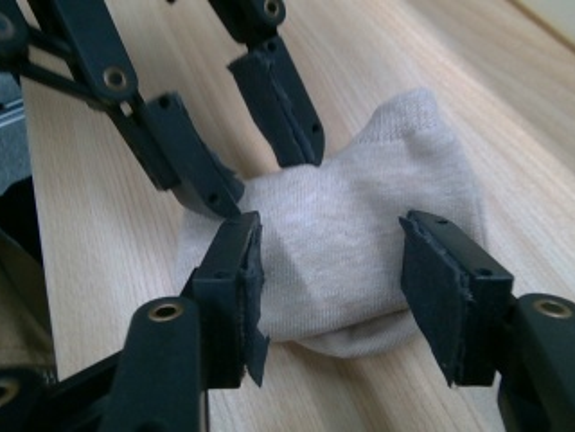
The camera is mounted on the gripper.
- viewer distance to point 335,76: 18 centimeters
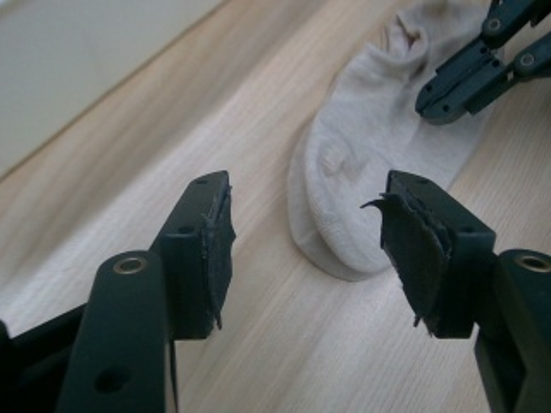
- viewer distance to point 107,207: 17 centimeters
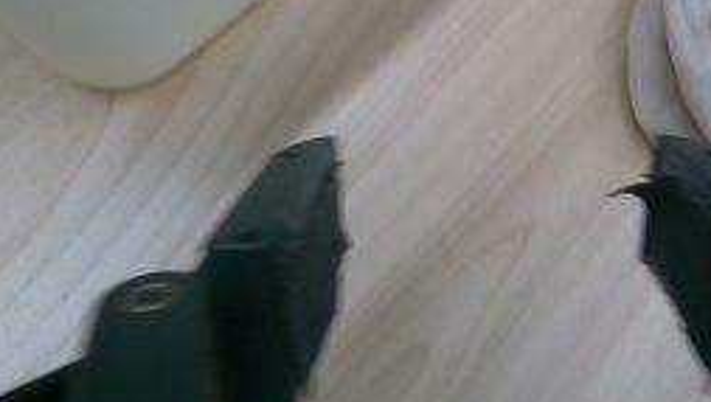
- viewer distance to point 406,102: 20 centimeters
